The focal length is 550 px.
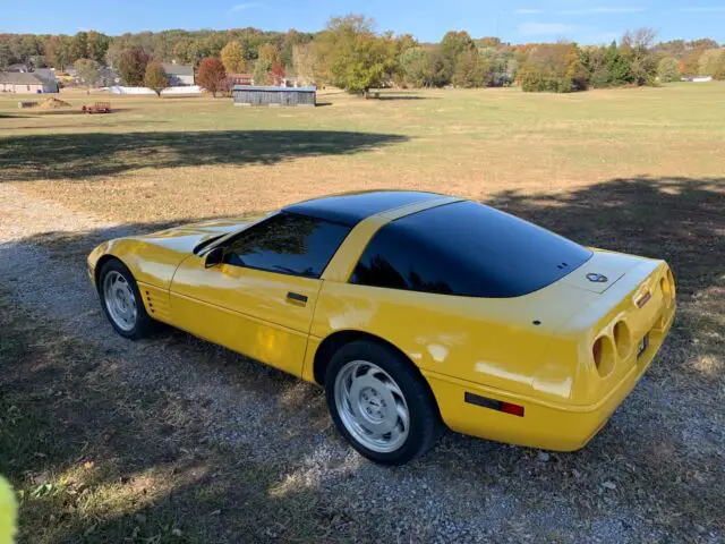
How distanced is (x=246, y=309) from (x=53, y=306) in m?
2.93

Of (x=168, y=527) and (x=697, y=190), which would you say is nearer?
(x=168, y=527)

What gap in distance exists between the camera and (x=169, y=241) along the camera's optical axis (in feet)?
14.0

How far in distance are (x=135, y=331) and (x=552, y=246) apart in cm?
325

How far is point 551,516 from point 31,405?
3.25 m

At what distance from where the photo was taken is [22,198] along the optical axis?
35.3 feet

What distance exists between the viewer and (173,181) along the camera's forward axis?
13.1 m

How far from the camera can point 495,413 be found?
8.35 ft

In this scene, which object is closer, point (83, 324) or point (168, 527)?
point (168, 527)

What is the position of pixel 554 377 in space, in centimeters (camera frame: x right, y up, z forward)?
(84, -46, 239)

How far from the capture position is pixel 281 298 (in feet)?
10.8

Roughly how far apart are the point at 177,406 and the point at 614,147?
20893 millimetres

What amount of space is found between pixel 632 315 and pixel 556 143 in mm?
21570

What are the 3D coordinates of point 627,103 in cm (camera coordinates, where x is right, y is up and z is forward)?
(2474, 1573, 5106)

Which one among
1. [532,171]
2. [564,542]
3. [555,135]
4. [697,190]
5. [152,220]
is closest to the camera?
[564,542]

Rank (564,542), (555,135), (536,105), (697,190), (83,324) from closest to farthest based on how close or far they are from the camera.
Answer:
(564,542) → (83,324) → (697,190) → (555,135) → (536,105)

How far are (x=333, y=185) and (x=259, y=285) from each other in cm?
994

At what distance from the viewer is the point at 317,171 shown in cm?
1527

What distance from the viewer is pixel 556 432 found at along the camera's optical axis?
2.45m

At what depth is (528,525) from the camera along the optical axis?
8.66 feet

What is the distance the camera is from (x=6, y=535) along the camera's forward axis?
1.78ft

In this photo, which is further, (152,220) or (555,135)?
(555,135)

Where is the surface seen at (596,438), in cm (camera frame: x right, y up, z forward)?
(140, -100, 328)
